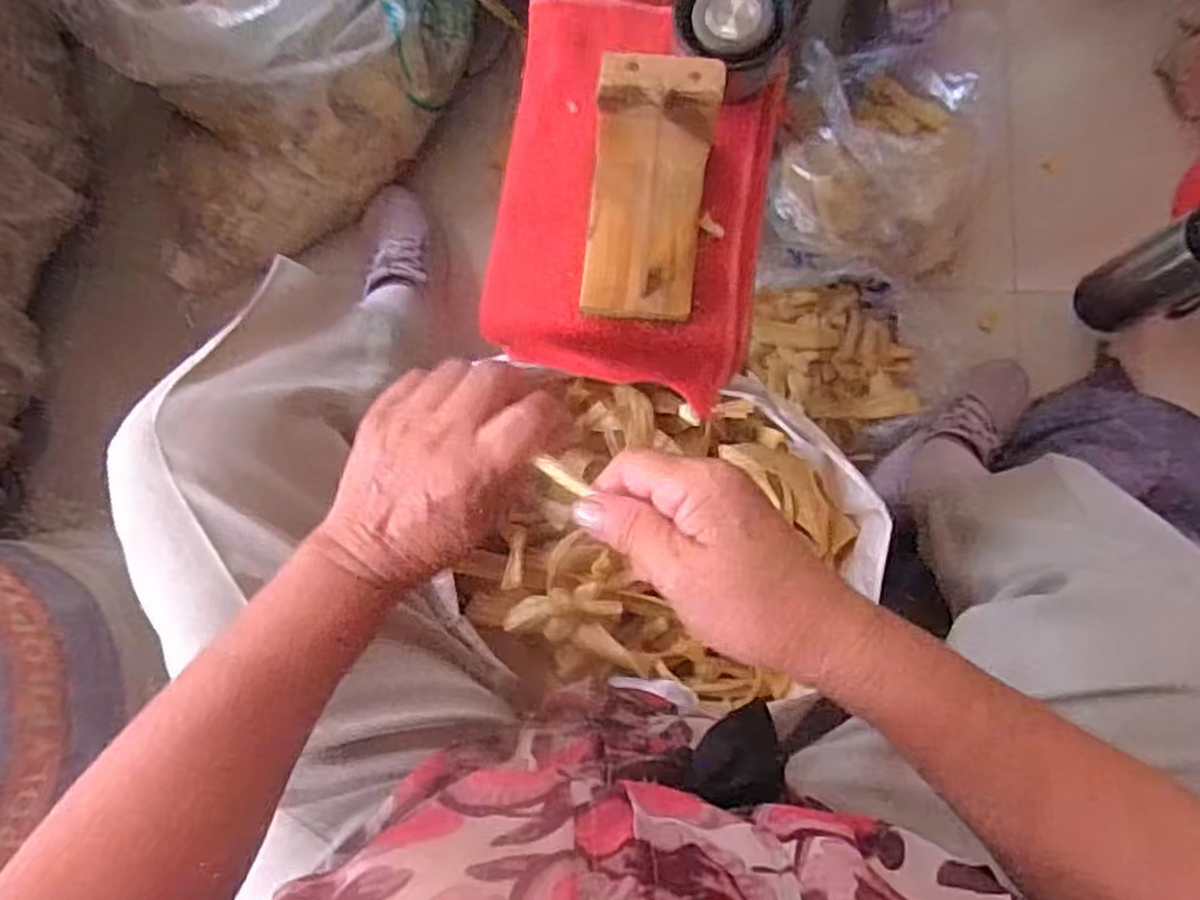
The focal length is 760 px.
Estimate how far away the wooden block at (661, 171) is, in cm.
38.4
